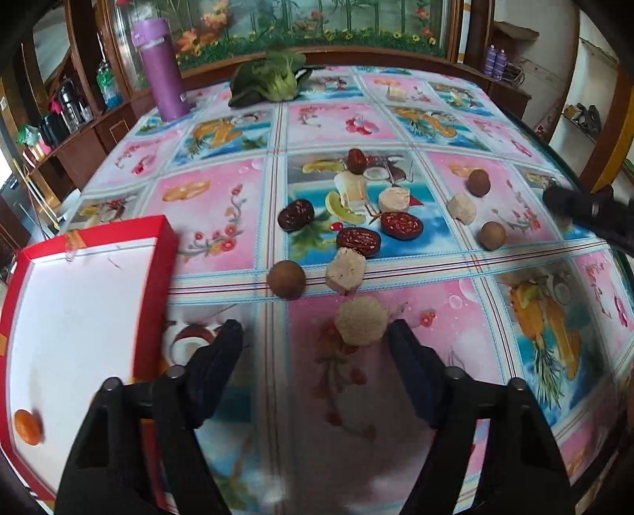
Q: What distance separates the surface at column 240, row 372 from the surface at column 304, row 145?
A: roughly 21.5 cm
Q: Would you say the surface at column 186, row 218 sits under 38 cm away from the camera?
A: Yes.
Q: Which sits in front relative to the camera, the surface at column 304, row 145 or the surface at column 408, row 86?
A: The surface at column 304, row 145, I think.
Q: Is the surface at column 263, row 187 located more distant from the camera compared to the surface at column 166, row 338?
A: Yes.
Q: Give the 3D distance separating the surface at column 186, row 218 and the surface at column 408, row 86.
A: 45.7 cm or so.
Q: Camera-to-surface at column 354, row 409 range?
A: About 10.4 cm from the camera.
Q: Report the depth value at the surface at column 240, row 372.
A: Its depth is about 11.7 cm.
